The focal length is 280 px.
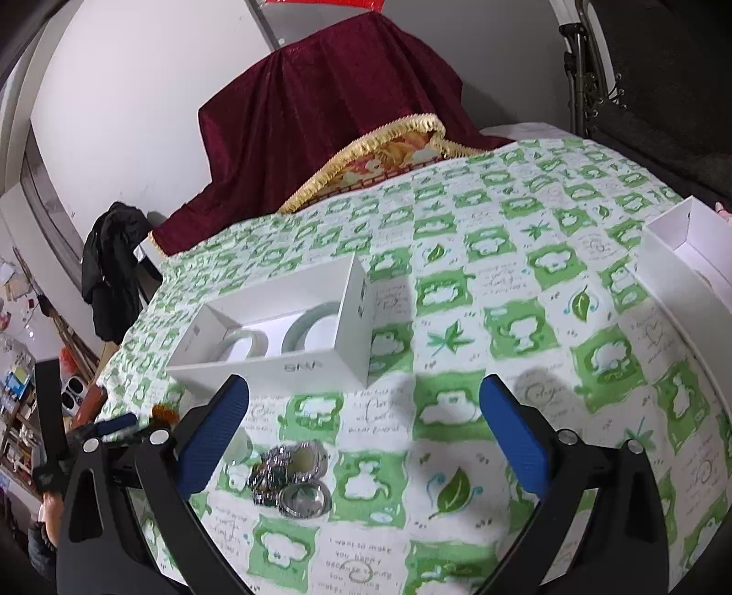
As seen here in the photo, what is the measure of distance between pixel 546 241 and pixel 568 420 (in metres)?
0.15

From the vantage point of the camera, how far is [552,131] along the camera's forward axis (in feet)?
1.36

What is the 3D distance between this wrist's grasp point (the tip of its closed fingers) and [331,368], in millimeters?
38

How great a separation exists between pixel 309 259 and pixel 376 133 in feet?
0.78

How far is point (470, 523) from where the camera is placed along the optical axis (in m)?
0.09

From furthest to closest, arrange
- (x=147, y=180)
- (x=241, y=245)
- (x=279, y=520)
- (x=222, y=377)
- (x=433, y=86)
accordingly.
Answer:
(x=147, y=180)
(x=241, y=245)
(x=433, y=86)
(x=222, y=377)
(x=279, y=520)

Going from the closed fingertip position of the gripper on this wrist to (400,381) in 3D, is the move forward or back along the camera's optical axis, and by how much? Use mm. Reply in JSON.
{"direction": "forward", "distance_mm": 39}

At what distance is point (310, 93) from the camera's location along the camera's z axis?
0.36m

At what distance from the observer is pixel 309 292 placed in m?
0.24

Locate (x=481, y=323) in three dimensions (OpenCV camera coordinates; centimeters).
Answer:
(7.7, 1.6, 17.2)

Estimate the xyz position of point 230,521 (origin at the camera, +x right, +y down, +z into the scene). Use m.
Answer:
(-0.087, 0.145, 0.126)

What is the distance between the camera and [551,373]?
0.416 feet

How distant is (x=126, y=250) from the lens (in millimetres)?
778

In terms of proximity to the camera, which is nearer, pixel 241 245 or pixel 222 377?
pixel 222 377

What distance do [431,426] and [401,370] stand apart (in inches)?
1.76

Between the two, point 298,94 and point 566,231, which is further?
point 298,94

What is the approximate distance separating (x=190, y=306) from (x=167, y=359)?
0.380 ft

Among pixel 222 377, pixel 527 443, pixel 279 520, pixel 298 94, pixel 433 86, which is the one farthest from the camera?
pixel 298 94

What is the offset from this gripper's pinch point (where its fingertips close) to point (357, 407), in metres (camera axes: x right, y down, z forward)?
(-0.005, 0.031, 0.038)

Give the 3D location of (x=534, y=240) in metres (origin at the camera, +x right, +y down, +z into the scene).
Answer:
(0.146, -0.051, 0.205)

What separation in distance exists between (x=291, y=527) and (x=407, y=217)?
1.033ft

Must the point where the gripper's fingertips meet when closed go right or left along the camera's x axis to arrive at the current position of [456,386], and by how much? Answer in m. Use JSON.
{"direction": "right", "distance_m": 0.052}

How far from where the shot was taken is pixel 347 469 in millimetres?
137

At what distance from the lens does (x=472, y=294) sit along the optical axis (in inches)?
7.62

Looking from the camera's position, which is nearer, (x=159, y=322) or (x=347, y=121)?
(x=347, y=121)

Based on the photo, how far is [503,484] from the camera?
9.9cm

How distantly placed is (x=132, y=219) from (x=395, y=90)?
102.4cm
